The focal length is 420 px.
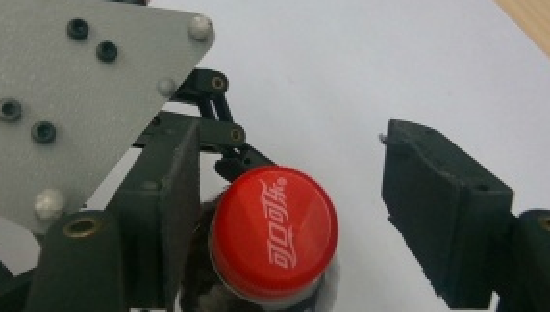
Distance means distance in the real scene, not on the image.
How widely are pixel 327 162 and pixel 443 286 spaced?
0.26 m

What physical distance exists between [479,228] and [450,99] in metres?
0.32

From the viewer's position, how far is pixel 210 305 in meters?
0.15

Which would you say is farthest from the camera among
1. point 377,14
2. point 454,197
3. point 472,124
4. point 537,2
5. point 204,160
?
point 537,2

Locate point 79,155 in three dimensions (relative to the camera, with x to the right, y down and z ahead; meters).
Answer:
(-0.042, 0.000, 0.088)

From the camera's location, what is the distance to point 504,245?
0.243ft

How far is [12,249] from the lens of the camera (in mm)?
288

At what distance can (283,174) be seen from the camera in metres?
0.11

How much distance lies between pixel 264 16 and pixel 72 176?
32.3 cm

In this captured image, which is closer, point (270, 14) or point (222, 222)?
point (222, 222)

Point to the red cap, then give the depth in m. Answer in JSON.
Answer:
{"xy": [275, 234], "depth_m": 0.108}

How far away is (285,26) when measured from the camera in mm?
377

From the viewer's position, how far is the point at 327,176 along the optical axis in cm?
33.0

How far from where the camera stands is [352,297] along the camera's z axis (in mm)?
299

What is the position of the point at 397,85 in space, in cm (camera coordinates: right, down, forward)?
(10.5, -6.1, 36.4)

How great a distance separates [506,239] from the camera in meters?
0.07

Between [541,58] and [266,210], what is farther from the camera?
[541,58]

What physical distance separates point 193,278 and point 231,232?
0.05m
